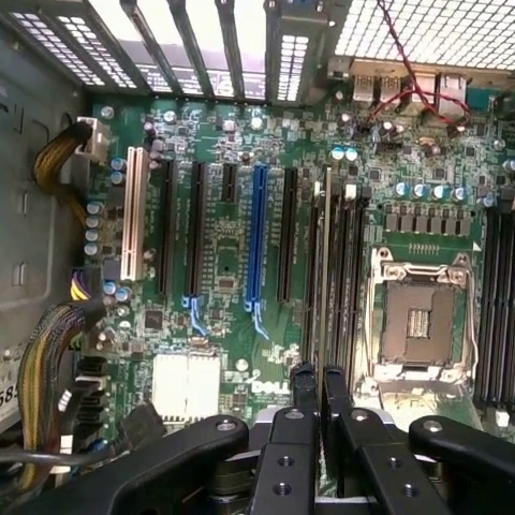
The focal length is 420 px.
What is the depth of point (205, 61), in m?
0.229
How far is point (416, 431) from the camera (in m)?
0.102
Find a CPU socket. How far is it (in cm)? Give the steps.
Position in the image: (423, 315)
Endpoints: (419, 380), (423, 264)
Apparent span = sqrt((423 - 419)^2 + (380 - 264)^2) = 116 px
Real span ≈ 8.1 cm
Depth = focal length * real span / apparent span = 420 * 8.1 / 116 = 29.3 cm
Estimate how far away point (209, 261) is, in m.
0.289
